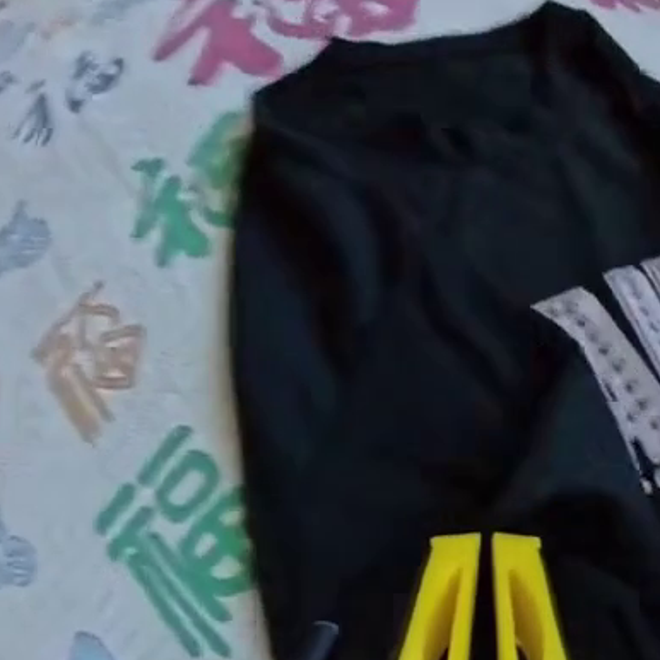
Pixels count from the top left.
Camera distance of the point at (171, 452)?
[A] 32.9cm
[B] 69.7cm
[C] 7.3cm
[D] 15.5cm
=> [A]
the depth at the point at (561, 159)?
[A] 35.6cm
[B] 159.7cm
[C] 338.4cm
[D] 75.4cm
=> [A]
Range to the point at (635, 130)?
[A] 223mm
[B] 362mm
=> [B]
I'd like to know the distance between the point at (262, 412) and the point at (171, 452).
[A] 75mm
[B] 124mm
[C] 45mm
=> [A]
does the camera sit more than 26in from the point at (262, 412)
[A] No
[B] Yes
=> [A]
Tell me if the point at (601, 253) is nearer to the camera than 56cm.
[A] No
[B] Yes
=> [B]
